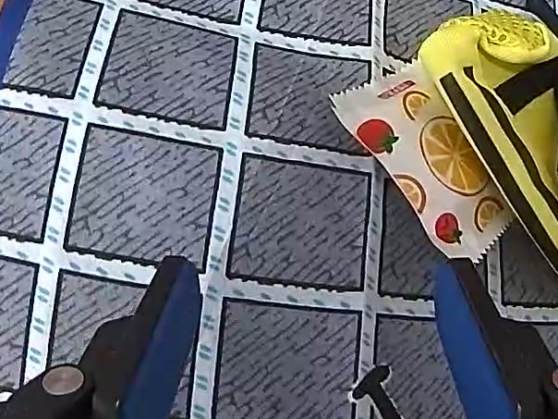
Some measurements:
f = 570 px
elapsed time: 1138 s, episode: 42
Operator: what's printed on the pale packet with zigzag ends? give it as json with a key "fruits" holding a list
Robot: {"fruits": ["orange slices", "strawberries"]}
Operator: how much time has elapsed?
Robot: 1138 seconds have elapsed.
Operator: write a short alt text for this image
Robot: A fruit-printed packet partly tucked under a yellow and black item on a grey grid-patterned cloth.
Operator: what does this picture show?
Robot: A robot gripper's two fingers are over a grey checked cloth, with a fruit-printed sachet and a yellow and black fabric item at the upper right.
